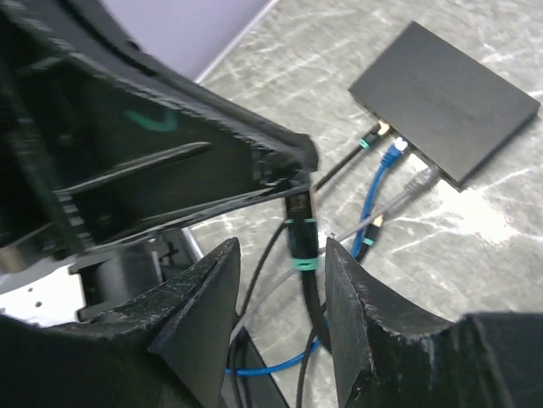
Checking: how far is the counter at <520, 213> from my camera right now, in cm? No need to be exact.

The depth is 34 centimetres.

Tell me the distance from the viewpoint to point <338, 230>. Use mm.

It's 420 millimetres away.

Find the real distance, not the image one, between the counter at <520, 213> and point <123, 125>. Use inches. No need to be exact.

I get 14 inches.

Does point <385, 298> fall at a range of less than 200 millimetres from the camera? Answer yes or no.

Yes

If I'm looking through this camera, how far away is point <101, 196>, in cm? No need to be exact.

About 14 centimetres.

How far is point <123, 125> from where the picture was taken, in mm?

The camera is 132 millimetres from point <123, 125>.

